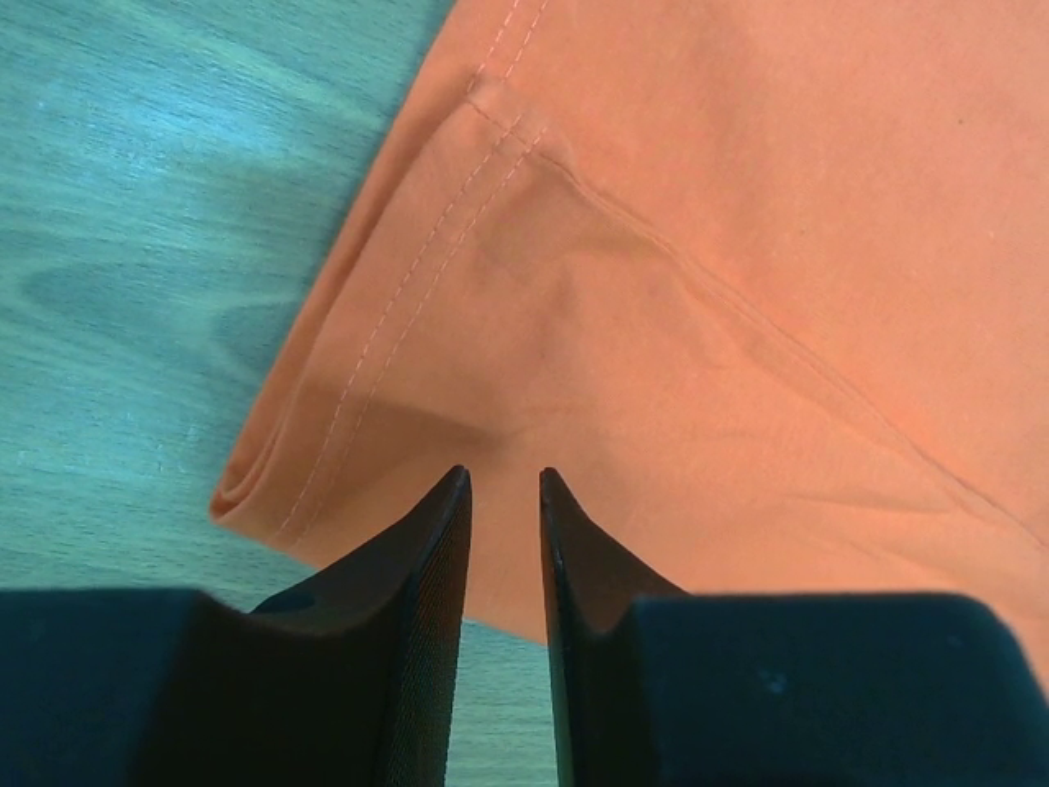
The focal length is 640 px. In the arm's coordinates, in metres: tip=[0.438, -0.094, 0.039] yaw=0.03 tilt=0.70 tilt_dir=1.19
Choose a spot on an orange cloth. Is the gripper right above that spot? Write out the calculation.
Orange cloth: pixel (705, 258)
Going straight down, the gripper lands at: (481, 456)
Offset right in the picture ≈ 0.064 m
Offset up in the picture ≈ 0.049 m
Picture right, in the arm's axes = (cos(yaw), sin(yaw)) = (cos(0.03), sin(0.03)) = (1.000, 0.030)
Picture up, in the arm's axes = (-sin(yaw), cos(yaw)) = (-0.030, 1.000)
Move = offset right × picture right + offset up × picture up = 0.064 × (1.000, 0.030) + 0.049 × (-0.030, 1.000) = (0.063, 0.051) m
Target = tip + move = (0.438, -0.094) + (0.063, 0.051) = (0.501, -0.043) m
Distance to move = √(0.063² + 0.051²) = 0.081 m
Lined up (within 0.02 m)? 0.081 ≥ 0.02, so no
